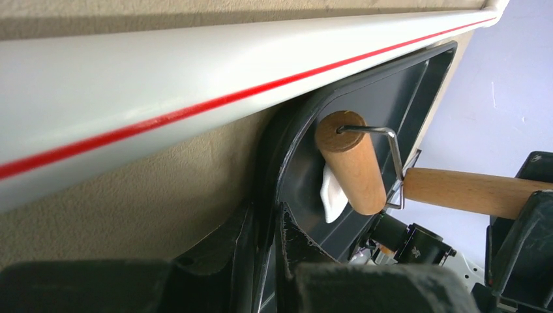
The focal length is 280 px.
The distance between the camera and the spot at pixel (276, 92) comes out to 3.2 inches.
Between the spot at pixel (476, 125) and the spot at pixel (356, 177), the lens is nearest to the spot at pixel (356, 177).
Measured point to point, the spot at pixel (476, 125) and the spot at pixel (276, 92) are 29.6 inches apart.
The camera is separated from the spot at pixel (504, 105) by 24.3 inches.
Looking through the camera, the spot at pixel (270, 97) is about 3.2 inches away.
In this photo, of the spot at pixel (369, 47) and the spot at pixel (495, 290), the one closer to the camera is the spot at pixel (369, 47).
